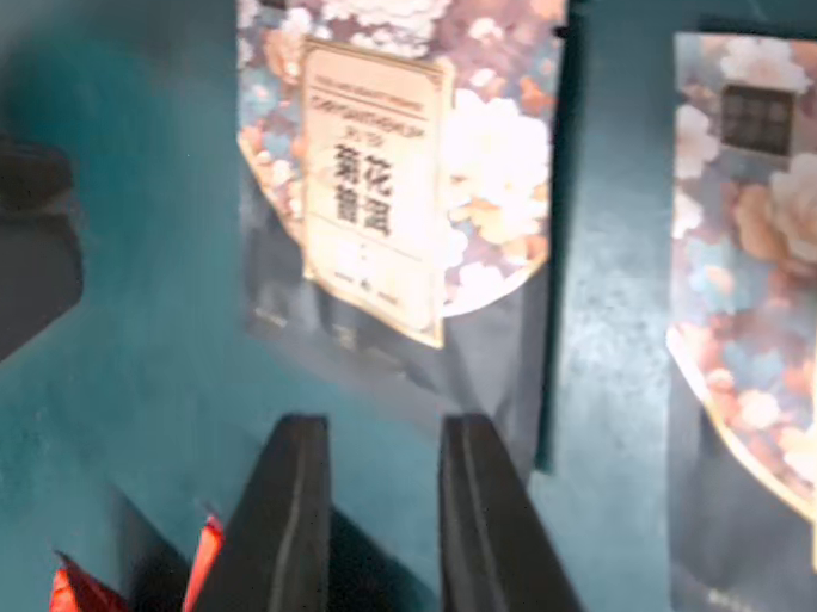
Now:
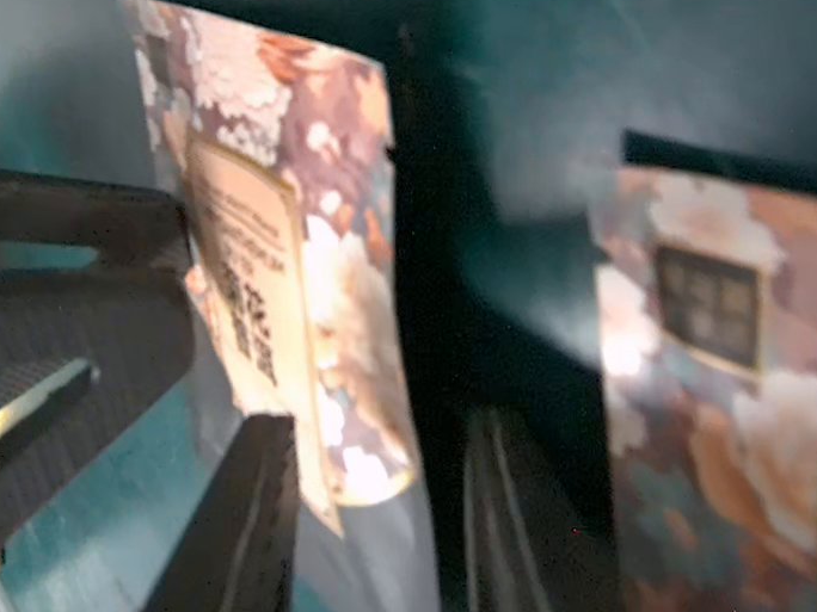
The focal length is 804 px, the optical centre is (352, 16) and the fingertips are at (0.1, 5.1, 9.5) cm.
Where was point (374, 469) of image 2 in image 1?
[490, 276]
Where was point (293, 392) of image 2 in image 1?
[410, 233]
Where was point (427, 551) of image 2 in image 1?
[534, 329]
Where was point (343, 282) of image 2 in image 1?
[484, 137]
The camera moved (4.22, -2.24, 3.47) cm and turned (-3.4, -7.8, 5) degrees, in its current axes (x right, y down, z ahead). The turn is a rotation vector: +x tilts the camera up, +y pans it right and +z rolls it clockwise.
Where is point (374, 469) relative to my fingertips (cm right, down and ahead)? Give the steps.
Match in image 1: (490, 276)
Lens distortion: small
Without the rotation = (490, 276) rotated by (3.4, 7.8, -5) degrees = (623, 214)
Shift in y = 214 - 469 = -255 px
Pixels from centre = 214 - 16 = 198 px
Depth = (focal length * move down - pixels from centre * move ahead) / shift = (804 * (-2.24) - 198 * 3.47) / (-255) = (-1800.96 - 687.06) / (-255) = -2488.02 / (-255) = 9.8 cm
Right of the camera ≈ 0.3 cm
Down from the camera ≈ 5.1 cm
From the fingertips = (right, down, depth) - fingertips = (0.3, 5.1, 9.8) - (0.1, 5.1, 9.5) = (0.2, 0.0, 0.3) cm
Would the fingertips close on that exact spot? yes
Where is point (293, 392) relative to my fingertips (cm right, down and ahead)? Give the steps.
Match in image 1: (410, 233)
Lens distortion: small
Without the rotation = (410, 233) rotated by (3.4, 7.8, -5) degrees = (537, 176)
Shift in x = 537 - 293 = 244 px
Pixels from centre = 537 - 352 = 185 px
Depth = (focal length * move right - pixels from centre * move ahead) / shift = (804 * 4.22 - 185 * 3.47) / 244 = (3392.88 - 641.95) / 244 = 2750.93 / 244 = 11.3 cm
Right of the camera ≈ -0.8 cm
Down from the camera ≈ 4.9 cm
From the fingertips = (right, down, depth) - fingertips = (-0.8, 4.9, 11.3) - (0.1, 5.1, 9.5) = (-0.9, -0.2, 1.8) cm
Would the fingertips close on that exact spot? no
